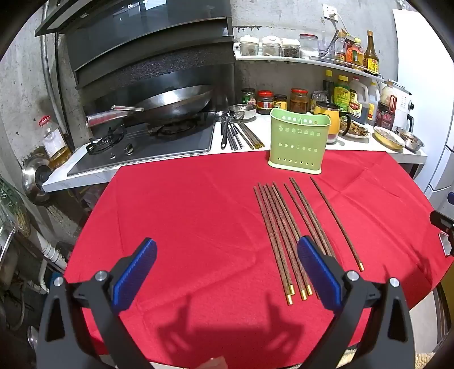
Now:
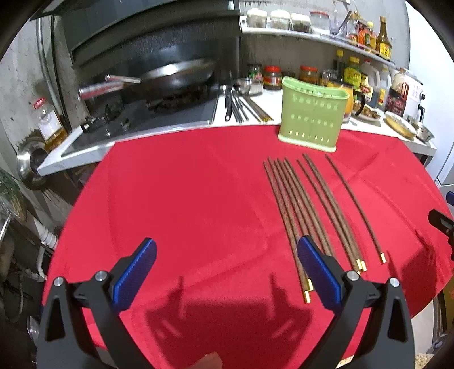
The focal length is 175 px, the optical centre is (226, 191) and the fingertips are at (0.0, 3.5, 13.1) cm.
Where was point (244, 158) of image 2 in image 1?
[237, 184]
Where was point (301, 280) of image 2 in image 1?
[284, 285]
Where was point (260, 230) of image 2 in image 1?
[249, 246]
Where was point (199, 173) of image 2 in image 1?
[198, 198]
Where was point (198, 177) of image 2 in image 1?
[197, 201]
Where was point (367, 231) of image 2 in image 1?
[346, 244]
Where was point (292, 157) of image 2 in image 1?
[279, 182]
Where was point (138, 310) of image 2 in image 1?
[143, 315]
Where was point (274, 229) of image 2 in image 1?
[261, 245]
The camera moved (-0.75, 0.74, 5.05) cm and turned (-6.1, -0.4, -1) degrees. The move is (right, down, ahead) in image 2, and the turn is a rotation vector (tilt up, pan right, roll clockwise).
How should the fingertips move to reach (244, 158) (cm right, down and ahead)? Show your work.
Match in image 1: (237, 184)
Lens distortion: small
Without the rotation = (237, 184) rotated by (6.1, 0.4, 1) degrees = (239, 165)
Parallax in y = 165 − 158 = 7 px, too small to triangulate
Depth by eye ≈ 33.5 cm
Right of the camera = (x − centre x) × depth ÷ focal length = (244 − 226) × 33.5 ÷ 175 = 3.4 cm
Down from the camera = (y − centre y) × depth ÷ focal length = (158 − 191) × 33.5 ÷ 175 = -6.3 cm
Offset = (right, down, depth) − fingertips = (3.4, -6.3, 33.5) − (0.0, 3.5, 13.1) = (3.4, -9.8, 20.4) cm
Between the fingers? no
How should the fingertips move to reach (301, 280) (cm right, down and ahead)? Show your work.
Match in image 1: (284, 285)
Lens distortion: too large to triangulate
Depth by eye ≈ 17.6 cm
Right of the camera ≈ 8.9 cm
Down from the camera ≈ 10.6 cm
Offset = (right, down, depth) − fingertips = (8.9, 10.6, 17.6) − (0.0, 3.5, 13.1) = (8.9, 7.1, 4.5) cm
Between the fingers? no
